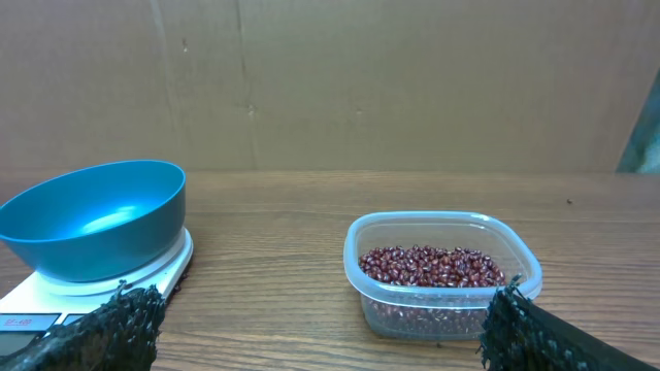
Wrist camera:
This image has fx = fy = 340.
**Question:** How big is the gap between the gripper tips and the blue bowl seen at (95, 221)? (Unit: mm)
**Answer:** 409 mm

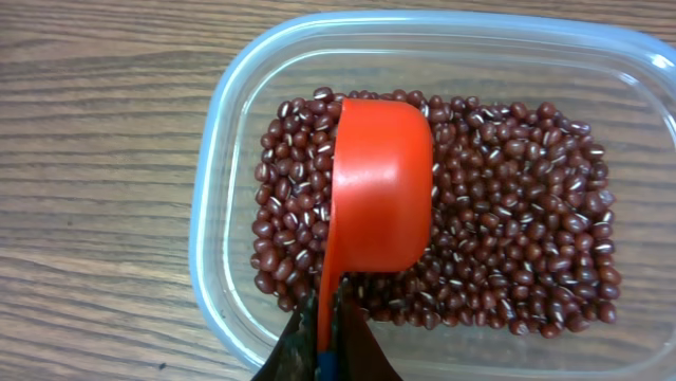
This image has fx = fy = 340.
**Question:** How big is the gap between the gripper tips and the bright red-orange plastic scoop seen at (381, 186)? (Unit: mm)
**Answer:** 38 mm

